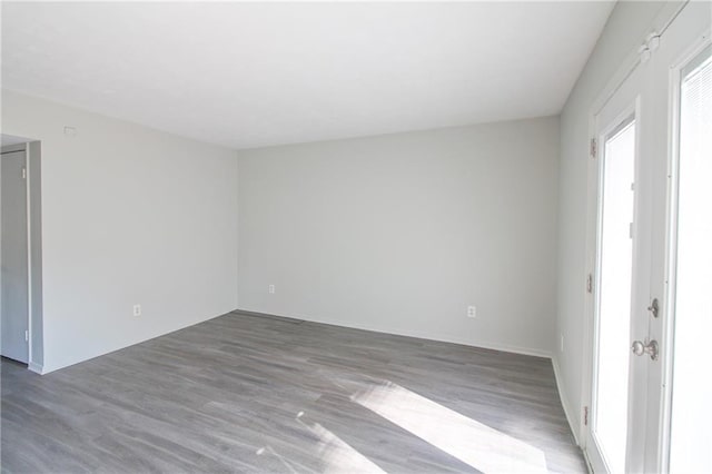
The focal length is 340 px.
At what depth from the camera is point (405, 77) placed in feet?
8.13

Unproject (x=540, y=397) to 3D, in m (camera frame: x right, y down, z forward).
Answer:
(1.48, 1.29, 2.71)

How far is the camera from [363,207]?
14.4 feet

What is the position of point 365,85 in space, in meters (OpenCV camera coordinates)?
(0.07, -1.18, 2.62)

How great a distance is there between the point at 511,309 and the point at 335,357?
6.48 feet

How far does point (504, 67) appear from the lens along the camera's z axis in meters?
2.32

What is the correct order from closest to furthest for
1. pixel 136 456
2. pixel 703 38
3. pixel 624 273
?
pixel 703 38 < pixel 624 273 < pixel 136 456

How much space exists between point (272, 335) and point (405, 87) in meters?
3.19

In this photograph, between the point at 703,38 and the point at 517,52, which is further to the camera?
the point at 517,52

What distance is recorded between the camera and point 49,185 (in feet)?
10.1

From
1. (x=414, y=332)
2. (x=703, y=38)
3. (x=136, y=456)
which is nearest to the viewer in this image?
(x=703, y=38)

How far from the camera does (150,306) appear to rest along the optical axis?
4.04 metres

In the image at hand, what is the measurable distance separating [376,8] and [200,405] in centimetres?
290

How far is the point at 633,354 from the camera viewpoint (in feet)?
4.38

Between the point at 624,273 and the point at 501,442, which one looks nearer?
the point at 624,273

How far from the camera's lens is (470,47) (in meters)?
2.04

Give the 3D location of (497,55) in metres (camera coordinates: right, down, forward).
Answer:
(0.90, -1.16, 2.14)

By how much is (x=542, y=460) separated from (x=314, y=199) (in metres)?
3.66

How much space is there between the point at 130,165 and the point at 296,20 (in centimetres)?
296

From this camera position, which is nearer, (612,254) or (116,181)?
(612,254)

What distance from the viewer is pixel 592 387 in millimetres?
1922

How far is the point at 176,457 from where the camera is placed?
6.64 feet

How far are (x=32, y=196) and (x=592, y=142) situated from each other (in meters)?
4.47
